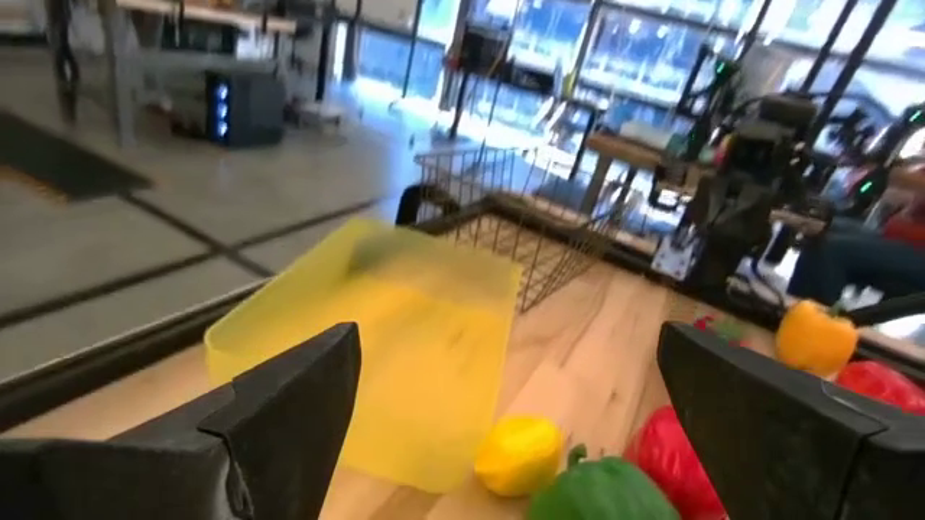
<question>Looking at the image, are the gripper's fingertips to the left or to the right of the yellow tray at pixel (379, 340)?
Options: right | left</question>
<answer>right</answer>
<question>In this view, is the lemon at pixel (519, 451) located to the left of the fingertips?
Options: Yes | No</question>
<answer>No</answer>
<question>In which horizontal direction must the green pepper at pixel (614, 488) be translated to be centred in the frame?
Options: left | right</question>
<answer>left</answer>
